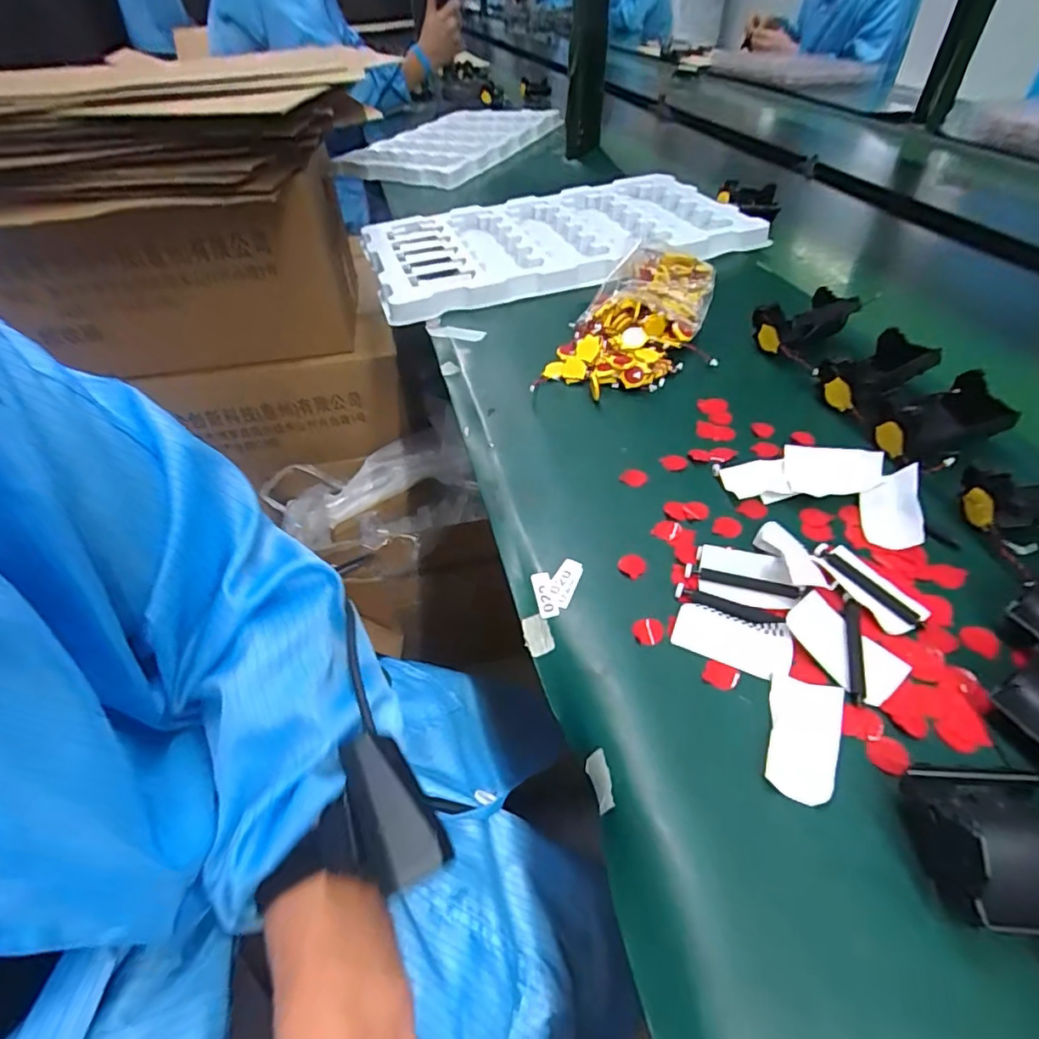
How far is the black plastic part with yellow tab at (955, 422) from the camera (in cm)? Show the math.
Edges: (885, 456), (995, 397)
True size ~ 8.2 cm
Apparent size = sqrt((995 - 885)**2 + (456 - 397)**2) = 125 px
Focal length ~ 550 px
Depth = focal length * true size / apparent size = 550 * 8.2 / 125 = 36.1 cm
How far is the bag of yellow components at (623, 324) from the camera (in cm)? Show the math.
Edges: (695, 257), (593, 401)
True size ~ 16.0 cm
Apparent size = sqrt((695 - 593)**2 + (401 - 257)**2) = 176 px
Depth = focal length * true size / apparent size = 550 * 16.0 / 176 = 50.0 cm
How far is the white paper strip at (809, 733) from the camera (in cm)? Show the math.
Edges: (811, 684), (801, 804)
True size ~ 5.4 cm
Apparent size = sqrt((811 - 801)**2 + (804 - 684)**2) = 120 px
Depth = focal length * true size / apparent size = 550 * 5.4 / 120 = 24.8 cm
